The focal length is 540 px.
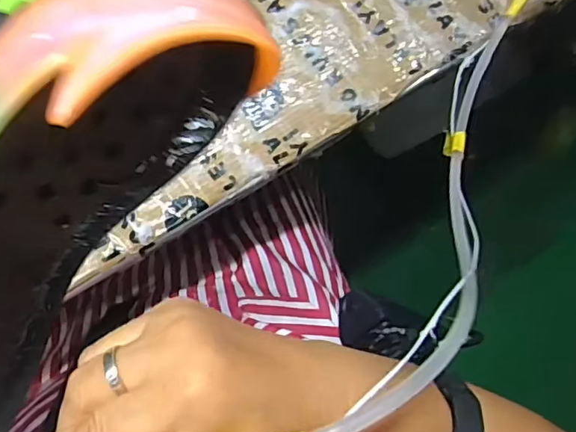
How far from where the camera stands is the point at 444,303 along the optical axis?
239 mm

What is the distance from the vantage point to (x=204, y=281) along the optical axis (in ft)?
1.594

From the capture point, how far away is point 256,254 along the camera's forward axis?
0.500 meters

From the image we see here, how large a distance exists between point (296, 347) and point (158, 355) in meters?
0.067

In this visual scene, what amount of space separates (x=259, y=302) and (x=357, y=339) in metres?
0.158

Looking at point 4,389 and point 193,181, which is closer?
point 4,389

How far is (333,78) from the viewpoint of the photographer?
40.8 cm

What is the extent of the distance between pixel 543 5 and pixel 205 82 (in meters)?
0.387

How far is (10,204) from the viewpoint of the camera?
173 millimetres

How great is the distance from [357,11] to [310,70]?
0.205ft

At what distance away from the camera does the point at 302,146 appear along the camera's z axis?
15.34 inches

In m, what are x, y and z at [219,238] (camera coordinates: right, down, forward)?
(-0.071, 0.023, 0.529)

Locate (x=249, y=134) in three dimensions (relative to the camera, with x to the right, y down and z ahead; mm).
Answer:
(-29, -57, 378)

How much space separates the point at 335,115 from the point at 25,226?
0.267 m

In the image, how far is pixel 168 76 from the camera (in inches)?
7.39

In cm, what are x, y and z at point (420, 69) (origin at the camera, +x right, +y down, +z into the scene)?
(9.8, -11.2, 42.7)

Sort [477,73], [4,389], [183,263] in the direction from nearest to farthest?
[4,389]
[477,73]
[183,263]

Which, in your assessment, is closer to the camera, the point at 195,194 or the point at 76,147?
the point at 76,147

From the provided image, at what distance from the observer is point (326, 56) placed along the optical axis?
40.8 cm

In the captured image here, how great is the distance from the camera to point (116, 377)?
7.36 inches

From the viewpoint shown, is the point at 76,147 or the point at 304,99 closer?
the point at 76,147

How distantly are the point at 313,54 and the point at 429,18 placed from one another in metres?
0.102

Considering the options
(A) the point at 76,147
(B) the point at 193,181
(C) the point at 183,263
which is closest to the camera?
(A) the point at 76,147
